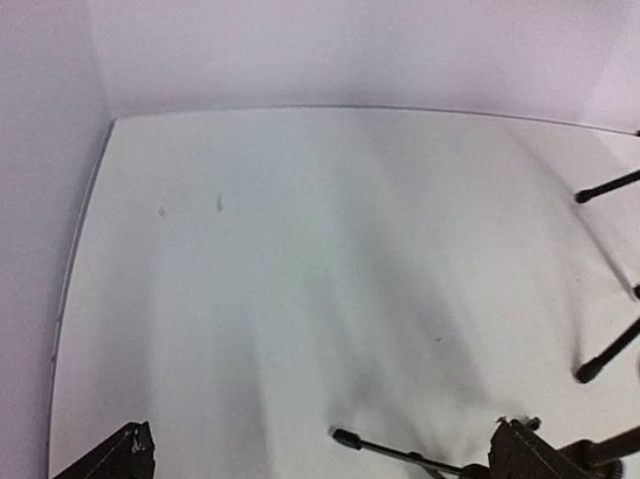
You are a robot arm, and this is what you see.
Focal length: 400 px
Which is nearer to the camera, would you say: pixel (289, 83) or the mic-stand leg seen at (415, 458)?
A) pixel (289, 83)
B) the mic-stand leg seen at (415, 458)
B)
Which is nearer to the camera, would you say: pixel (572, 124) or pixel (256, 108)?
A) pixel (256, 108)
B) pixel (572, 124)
A)
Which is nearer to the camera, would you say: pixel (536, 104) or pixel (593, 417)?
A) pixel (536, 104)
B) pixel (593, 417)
B)
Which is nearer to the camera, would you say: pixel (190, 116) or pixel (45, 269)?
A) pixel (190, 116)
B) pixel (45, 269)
B)
